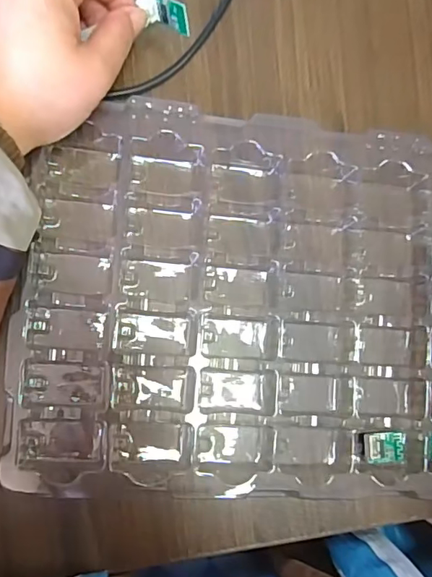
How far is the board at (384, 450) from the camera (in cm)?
29.4
